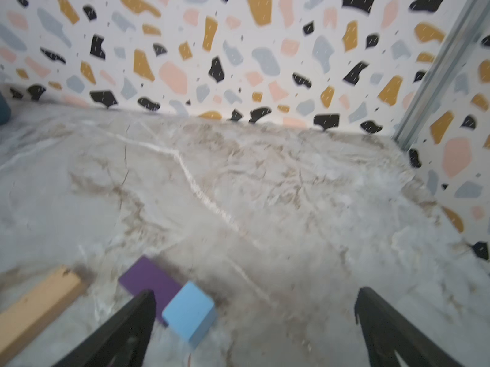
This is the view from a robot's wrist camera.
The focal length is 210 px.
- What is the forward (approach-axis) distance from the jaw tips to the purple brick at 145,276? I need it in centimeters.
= 7.1
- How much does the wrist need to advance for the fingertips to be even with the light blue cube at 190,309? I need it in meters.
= 0.040
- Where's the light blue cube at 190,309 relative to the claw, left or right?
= left
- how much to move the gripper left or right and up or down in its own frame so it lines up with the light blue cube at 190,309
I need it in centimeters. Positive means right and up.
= -5.3, -6.8
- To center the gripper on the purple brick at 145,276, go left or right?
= left
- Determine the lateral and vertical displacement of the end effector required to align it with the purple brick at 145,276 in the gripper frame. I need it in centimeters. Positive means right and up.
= -10.5, -7.0
